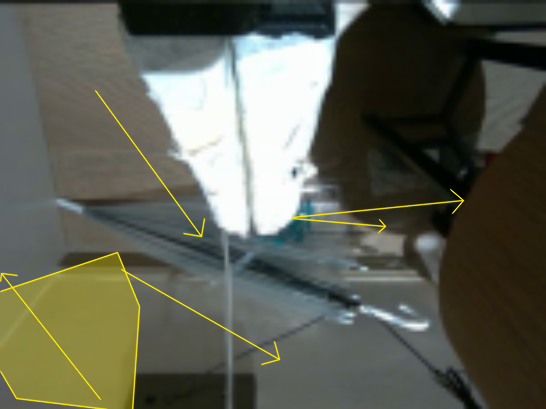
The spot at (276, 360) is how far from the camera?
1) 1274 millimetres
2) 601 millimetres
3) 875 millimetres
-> 2
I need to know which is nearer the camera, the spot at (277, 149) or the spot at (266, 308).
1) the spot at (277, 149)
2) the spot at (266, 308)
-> 1
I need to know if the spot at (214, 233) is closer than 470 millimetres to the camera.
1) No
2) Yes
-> 1
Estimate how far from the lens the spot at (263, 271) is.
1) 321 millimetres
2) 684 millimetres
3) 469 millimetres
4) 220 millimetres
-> 2
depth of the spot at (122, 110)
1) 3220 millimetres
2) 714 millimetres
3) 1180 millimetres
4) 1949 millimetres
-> 2
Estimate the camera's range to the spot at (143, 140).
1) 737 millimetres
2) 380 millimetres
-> 1
